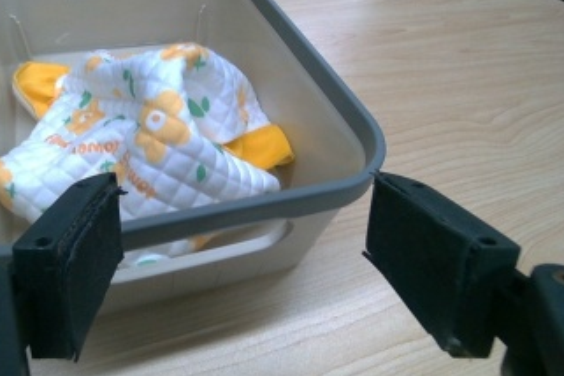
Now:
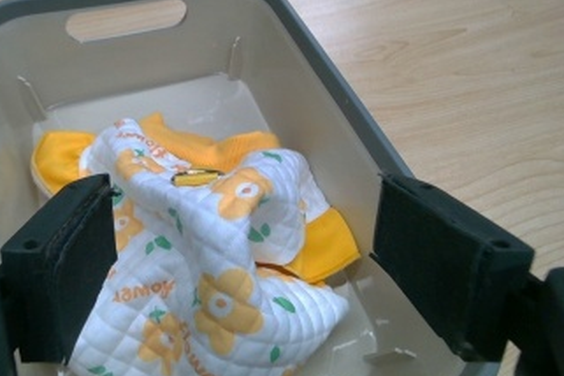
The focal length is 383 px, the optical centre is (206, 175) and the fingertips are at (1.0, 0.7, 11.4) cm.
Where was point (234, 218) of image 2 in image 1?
[172, 59]
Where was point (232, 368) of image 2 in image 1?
[163, 177]
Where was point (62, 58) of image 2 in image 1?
[49, 6]
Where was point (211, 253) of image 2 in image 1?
[152, 83]
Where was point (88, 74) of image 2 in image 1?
[72, 26]
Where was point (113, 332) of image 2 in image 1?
[68, 178]
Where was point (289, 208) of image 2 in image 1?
[224, 83]
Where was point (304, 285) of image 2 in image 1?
[240, 159]
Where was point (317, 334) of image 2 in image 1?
[243, 183]
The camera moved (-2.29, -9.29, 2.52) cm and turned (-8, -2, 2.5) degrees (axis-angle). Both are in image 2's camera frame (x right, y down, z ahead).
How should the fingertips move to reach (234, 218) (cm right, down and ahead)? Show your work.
In image 1: (172, 59)
Lens distortion: small
Corrected for the turn = (172, 59) rotated by (8, 2, -2.5) degrees = (177, -1)
Shift in y = -1 - 218 = -219 px
Pixels from centre = -1 - 175 = -176 px
Depth = (focal length * move down - pixels from centre * move ahead) / shift = (383 * (-9.29) - (-176) * 2.52) / (-219) = (-3558.07 - (-443.52)) / (-219) = -3114.55 / (-219) = 14.2 cm
Right of the camera = (x - centre x) * depth / focal length = (234 - 206) * 14.2 / 383 = 1.0 cm
Down from the camera = (y - centre y) * depth / focal length = (218 - 175) * 14.2 / 383 = 1.6 cm
Offset = (right, down, depth) - fingertips = (1.0, 1.6, 14.2) - (1.0, 0.7, 11.4) = (0.0, 0.9, 2.8) cm
Between the fingers? no
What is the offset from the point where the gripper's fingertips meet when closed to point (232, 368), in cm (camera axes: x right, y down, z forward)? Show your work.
In image 1: (163, 177)
Lens distortion: small
Corrected for the turn = (163, 177) rotated by (8, 2, -2.5) degrees = (175, 125)
Shift in y = 125 - 368 = -243 px
Pixels from centre = 125 - 175 = -50 px
Depth = (focal length * move down - pixels from centre * move ahead) / shift = (383 * (-9.29) - (-50) * 2.52) / (-243) = (-3558.07 - (-126)) / (-243) = -3432.07 / (-243) = 14.1 cm
Right of the camera = (x - centre x) * depth / focal length = (232 - 206) * 14.1 / 383 = 1.0 cm
Down from the camera = (y - centre y) * depth / focal length = (368 - 175) * 14.1 / 383 = 7.1 cm
Offset = (right, down, depth) - fingertips = (1.0, 7.1, 14.1) - (1.0, 0.7, 11.4) = (0.0, 6.4, 2.7) cm
Between the fingers? no
